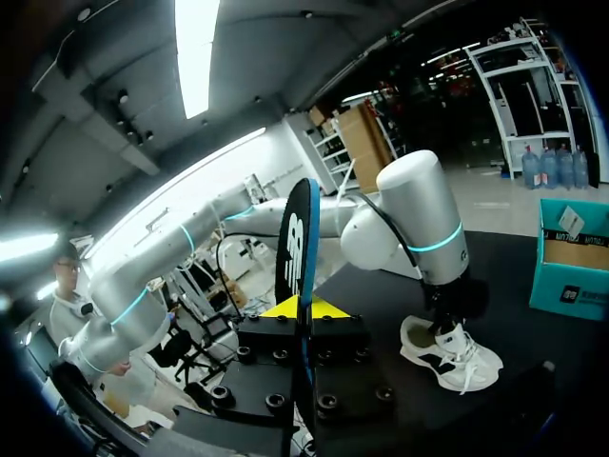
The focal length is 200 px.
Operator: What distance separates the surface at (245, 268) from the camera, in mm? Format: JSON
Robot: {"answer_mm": 3770}
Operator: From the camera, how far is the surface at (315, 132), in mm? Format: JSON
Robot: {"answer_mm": 5107}
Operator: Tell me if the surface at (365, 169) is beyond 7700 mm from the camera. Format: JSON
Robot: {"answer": false}
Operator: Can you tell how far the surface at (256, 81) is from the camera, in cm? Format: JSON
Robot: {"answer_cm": 337.1}
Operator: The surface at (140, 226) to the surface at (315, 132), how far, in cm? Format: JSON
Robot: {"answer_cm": 512.8}
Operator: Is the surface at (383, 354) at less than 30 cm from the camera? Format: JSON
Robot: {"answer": false}
